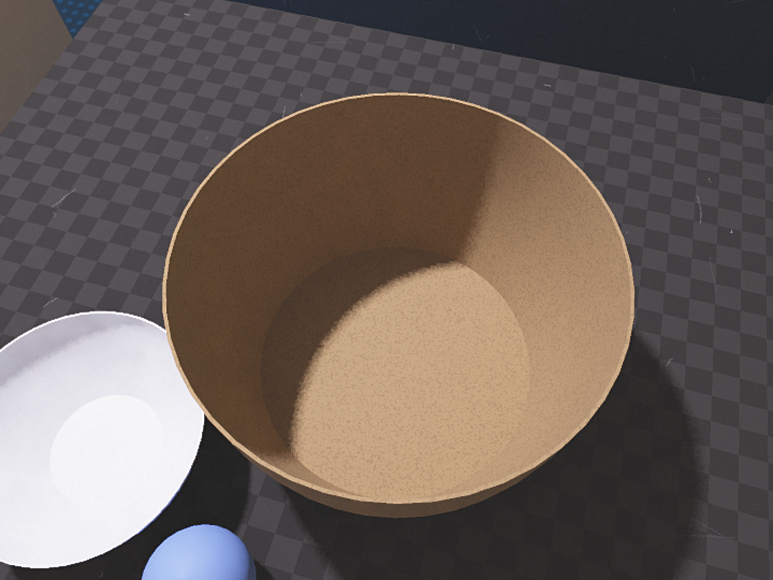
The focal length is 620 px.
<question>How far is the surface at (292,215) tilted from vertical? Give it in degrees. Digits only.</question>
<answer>12</answer>
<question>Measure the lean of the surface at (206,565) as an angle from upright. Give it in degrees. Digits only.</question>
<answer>67</answer>
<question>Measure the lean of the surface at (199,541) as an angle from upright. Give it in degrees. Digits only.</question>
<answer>50</answer>
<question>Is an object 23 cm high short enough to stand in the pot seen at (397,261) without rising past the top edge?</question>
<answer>nope</answer>
